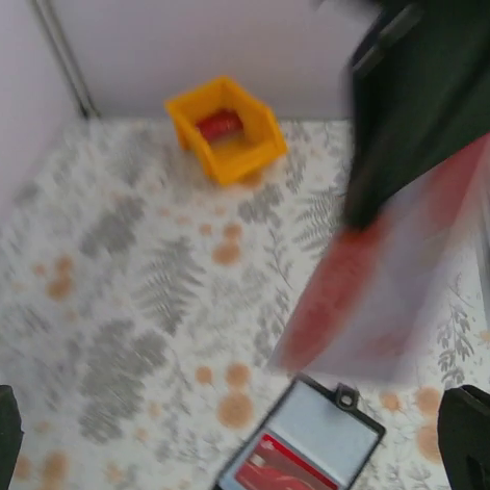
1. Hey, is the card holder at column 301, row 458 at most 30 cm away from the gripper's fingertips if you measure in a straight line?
no
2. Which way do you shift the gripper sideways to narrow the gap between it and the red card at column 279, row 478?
right
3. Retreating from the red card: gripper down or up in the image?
up
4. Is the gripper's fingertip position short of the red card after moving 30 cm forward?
no
